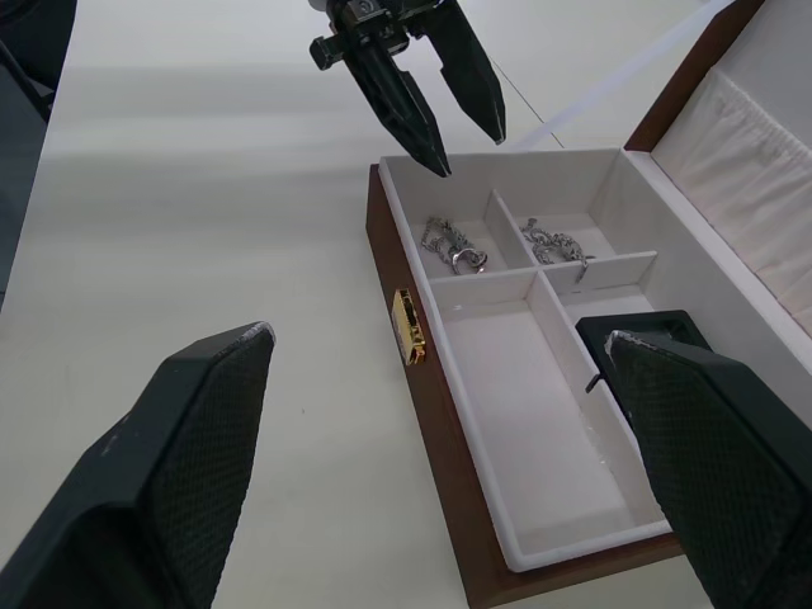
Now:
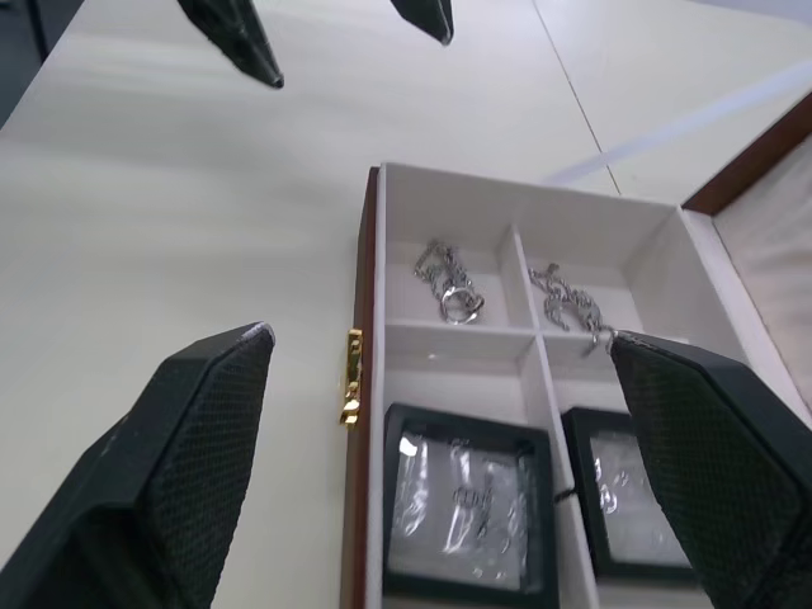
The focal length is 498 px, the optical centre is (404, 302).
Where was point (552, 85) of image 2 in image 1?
hidden
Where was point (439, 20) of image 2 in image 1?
moved
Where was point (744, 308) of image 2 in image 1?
[692, 215]
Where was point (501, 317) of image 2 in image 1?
[502, 267]
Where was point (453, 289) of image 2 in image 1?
[460, 251]
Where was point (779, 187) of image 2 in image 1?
[695, 115]
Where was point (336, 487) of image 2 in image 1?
[412, 424]
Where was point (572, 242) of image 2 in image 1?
[544, 196]
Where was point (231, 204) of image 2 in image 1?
[250, 224]
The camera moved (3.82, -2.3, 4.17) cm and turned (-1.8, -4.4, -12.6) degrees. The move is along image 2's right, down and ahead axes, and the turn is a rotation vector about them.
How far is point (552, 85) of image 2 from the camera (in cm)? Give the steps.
In image 1: hidden, so can't triangulate
Depth by eye ≈ 43.7 cm
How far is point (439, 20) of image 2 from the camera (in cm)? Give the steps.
In image 1: it moved, so can't triangulate
Depth by eye ≈ 19.3 cm
